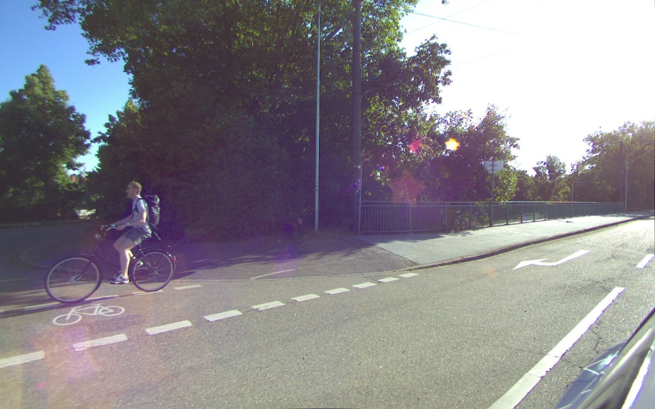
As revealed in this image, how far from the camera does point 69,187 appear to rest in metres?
30.7

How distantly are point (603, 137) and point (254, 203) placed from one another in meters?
69.4

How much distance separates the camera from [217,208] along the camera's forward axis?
11962 millimetres

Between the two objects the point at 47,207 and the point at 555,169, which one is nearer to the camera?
the point at 47,207

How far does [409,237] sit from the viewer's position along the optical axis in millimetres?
12487

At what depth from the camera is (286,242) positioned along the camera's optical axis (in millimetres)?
11465

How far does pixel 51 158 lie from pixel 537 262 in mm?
33672

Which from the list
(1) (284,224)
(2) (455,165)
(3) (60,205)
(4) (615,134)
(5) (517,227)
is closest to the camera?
(1) (284,224)

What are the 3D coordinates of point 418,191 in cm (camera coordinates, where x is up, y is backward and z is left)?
(41, -1556, -438)

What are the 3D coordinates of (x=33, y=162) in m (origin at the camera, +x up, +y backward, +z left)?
(2.90, -26.61, 22.75)

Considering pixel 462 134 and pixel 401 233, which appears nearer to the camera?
pixel 401 233

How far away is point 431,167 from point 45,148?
27.9 metres

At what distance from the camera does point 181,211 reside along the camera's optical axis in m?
12.1

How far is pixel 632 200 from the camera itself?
56703mm

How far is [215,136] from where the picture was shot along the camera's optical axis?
12.1m

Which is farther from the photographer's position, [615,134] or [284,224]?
[615,134]

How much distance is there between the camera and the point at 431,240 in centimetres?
1168

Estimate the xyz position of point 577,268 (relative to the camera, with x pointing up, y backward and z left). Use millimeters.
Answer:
(-1468, -7613, -5721)

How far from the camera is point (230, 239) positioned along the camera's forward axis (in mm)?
12154

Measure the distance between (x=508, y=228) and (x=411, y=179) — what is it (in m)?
5.89

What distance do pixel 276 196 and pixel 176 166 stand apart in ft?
12.2

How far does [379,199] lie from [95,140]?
1250 cm

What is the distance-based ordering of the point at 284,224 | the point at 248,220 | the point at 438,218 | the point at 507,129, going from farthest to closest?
the point at 507,129 > the point at 438,218 > the point at 284,224 > the point at 248,220
